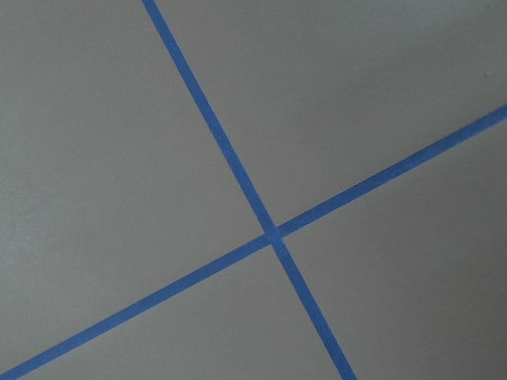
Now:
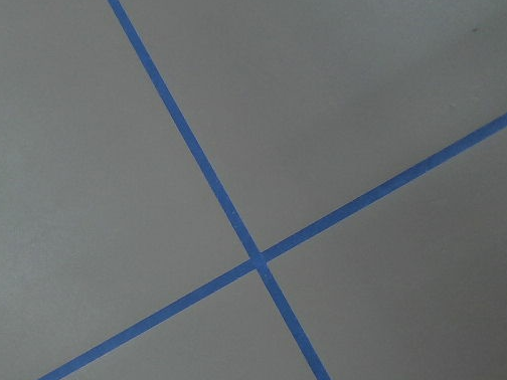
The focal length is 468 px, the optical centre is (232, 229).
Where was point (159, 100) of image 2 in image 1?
[170, 60]
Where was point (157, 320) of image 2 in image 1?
[164, 296]
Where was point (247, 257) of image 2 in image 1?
[262, 232]
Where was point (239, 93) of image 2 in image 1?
[257, 56]
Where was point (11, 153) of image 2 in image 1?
[9, 115]
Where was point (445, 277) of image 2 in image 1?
[473, 258]
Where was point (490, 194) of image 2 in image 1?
out of view
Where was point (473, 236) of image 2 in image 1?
[504, 215]
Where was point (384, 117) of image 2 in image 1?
[414, 84]
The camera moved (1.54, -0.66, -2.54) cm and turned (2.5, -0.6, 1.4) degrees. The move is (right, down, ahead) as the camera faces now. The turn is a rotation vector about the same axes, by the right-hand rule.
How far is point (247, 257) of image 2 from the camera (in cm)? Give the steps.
In image 1: (262, 232)
Lens distortion: small
Corrected for the turn = (262, 232) rotated by (-2.5, 0.6, -1.4) degrees = (267, 252)
Disparity in x = 267 - 247 = 20 px
Pixels from centre = 267 - 232 = 35 px
Depth = (focal length * move right - pixels from centre * move ahead) / disparity = (468 * 1.54 - 35 * (-2.54)) / 20 = (720.72 - (-88.9)) / 20 = 809.62 / 20 = 40.5 cm
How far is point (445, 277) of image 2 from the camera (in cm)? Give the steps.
In image 1: (473, 258)
Lens distortion: small
Corrected for the turn = (473, 258) rotated by (-2.5, 0.6, -1.4) degrees = (481, 273)
Disparity in x = 481 - 445 = 36 px
Pixels from centre = 481 - 232 = 249 px
Depth = (focal length * move right - pixels from centre * move ahead) / disparity = (468 * 1.54 - 249 * (-2.54)) / 36 = (720.72 - (-632.46)) / 36 = 1353.18 / 36 = 37.6 cm
